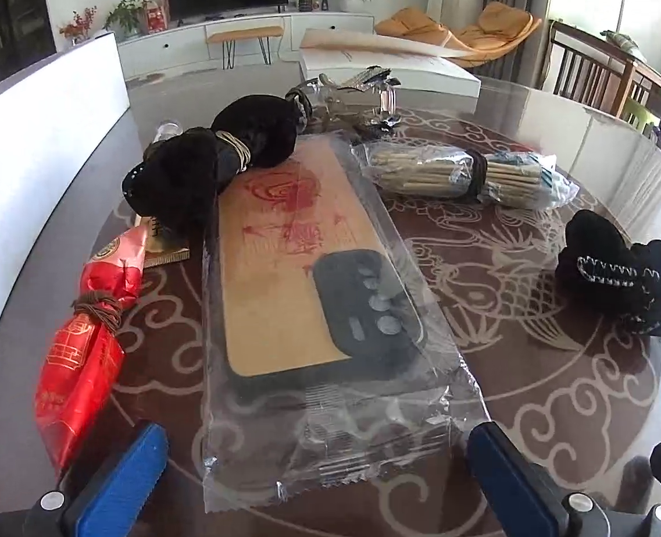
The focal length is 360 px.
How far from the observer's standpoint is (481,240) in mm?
186

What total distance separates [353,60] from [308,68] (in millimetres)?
62

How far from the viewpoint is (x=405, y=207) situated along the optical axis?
0.20m

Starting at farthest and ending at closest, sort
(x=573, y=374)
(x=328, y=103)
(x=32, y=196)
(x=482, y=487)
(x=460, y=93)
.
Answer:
(x=460, y=93), (x=328, y=103), (x=32, y=196), (x=573, y=374), (x=482, y=487)

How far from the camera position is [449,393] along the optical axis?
11.7 cm

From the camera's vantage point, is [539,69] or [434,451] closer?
[434,451]

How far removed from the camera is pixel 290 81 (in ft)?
1.23

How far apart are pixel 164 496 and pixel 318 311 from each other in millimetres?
87

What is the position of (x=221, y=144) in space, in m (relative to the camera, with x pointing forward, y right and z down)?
(0.168, -0.053, -0.064)

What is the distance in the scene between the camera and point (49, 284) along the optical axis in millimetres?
155

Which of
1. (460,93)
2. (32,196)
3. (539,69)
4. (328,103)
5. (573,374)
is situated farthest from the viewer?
(539,69)

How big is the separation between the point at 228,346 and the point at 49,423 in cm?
7.0

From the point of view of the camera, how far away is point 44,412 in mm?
82

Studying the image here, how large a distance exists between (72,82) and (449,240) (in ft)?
1.03

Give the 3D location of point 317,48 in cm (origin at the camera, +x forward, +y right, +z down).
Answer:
(41.3, -1.4, -29.5)

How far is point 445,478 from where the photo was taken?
3.95 inches

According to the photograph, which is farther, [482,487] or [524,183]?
[524,183]

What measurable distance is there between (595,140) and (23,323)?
600mm

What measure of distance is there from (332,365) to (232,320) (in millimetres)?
41

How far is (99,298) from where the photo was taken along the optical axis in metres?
0.12

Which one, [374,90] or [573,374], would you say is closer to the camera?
[573,374]

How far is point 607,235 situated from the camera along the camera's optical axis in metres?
0.14

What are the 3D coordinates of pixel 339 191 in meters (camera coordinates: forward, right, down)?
(0.188, 0.005, -0.041)
